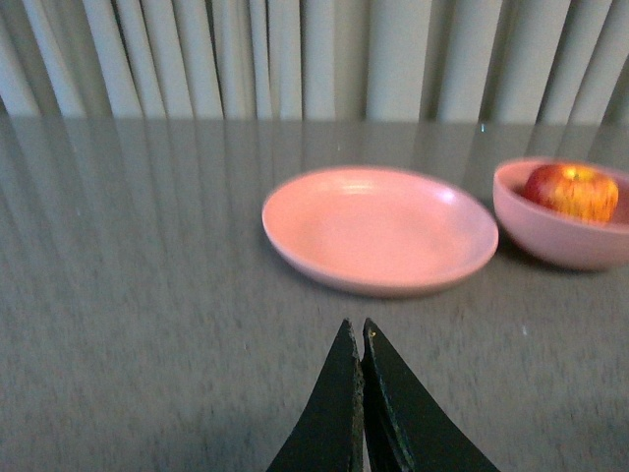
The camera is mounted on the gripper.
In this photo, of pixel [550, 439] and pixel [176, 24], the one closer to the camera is pixel [550, 439].
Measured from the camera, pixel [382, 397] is 2.9 inches away.
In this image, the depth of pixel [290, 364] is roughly 9.1 inches.
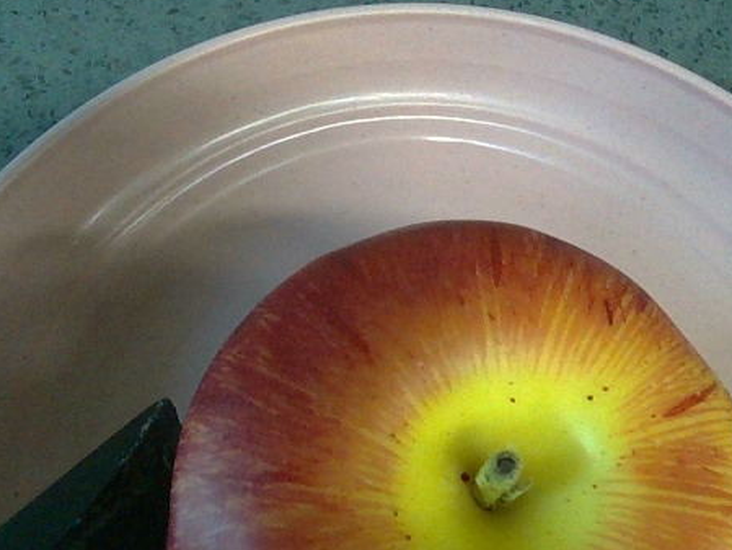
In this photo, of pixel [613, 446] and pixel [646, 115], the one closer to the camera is pixel [613, 446].
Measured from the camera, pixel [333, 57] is 5.7 inches away.
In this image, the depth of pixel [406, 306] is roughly 2.9 inches.
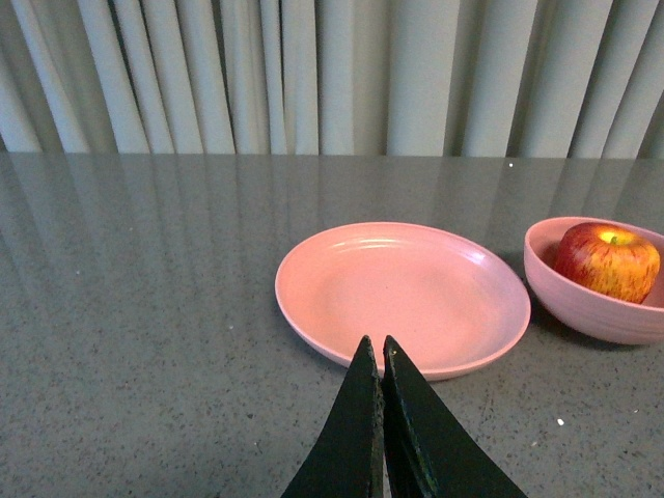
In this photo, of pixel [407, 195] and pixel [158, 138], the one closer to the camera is pixel [407, 195].
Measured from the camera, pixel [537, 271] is 12.0 inches away.
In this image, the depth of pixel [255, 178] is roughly 23.5 inches.
